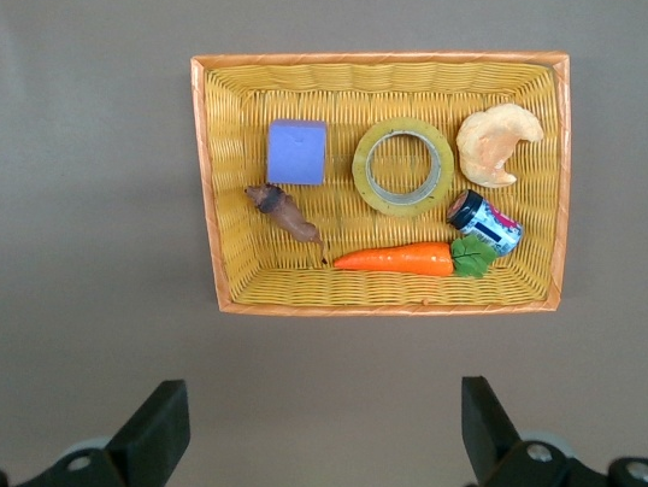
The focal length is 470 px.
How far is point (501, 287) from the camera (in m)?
0.550
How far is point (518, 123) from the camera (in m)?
0.488
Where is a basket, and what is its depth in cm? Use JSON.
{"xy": [272, 274], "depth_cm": 56.8}
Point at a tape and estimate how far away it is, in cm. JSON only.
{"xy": [417, 201], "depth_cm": 52.1}
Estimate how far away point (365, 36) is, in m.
0.528
